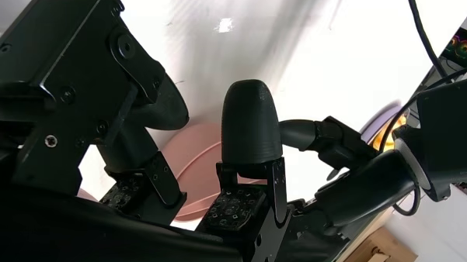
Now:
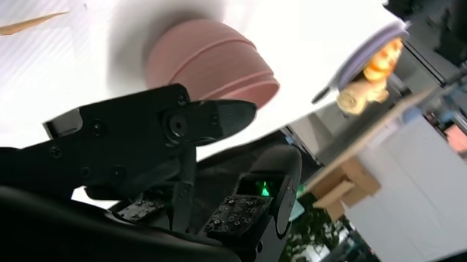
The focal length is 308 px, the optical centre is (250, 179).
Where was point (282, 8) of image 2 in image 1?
[284, 103]
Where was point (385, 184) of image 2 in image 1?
[422, 253]
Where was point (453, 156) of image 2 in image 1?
out of view
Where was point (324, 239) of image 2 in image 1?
out of view
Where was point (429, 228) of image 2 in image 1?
out of view
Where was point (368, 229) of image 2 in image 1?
out of view
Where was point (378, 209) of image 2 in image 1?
out of view
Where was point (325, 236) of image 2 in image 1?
out of view
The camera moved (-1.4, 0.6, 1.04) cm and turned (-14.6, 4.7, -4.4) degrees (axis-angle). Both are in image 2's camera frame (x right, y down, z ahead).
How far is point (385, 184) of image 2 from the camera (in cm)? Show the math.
In image 1: (422, 253)
Lens distortion: small
Corrected for the turn = (422, 253) rotated by (14.6, -4.7, 4.4) degrees = (383, 183)
Parallax in x = 383 - 385 = -2 px, too small to triangulate
Depth by eye ≈ 241.1 cm
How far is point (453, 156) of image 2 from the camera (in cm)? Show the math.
In image 1: out of view, so can't triangulate
Depth by eye ≈ 210.8 cm
